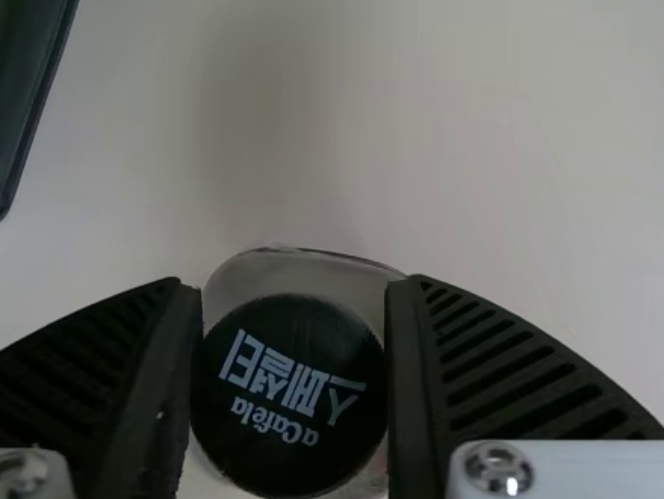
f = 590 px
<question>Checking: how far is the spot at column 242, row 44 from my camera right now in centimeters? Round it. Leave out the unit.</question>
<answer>30</answer>
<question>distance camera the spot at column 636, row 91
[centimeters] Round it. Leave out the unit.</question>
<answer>27</answer>
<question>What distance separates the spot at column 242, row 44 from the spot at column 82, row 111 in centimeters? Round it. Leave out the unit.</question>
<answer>9</answer>
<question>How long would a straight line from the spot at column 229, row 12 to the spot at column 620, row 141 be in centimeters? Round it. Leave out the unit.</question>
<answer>20</answer>
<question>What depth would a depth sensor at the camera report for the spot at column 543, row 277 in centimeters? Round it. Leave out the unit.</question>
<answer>26</answer>
